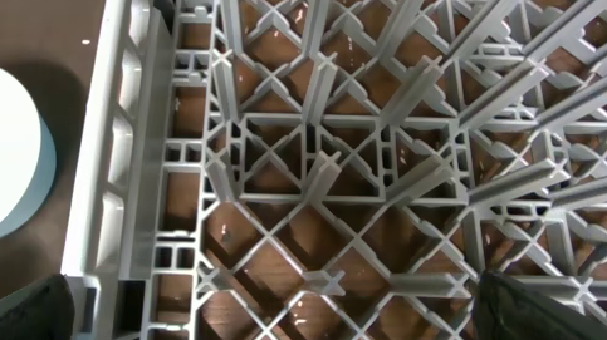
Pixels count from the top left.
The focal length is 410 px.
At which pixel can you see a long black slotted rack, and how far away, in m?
I'd need a view that shows the long black slotted rack, and this one doesn't.
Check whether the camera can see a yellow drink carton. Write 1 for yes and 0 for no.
0
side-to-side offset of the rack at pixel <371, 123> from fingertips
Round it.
The horizontal offset in the image from the tool tip to the rack at pixel <371, 123> is 0.07 m right.
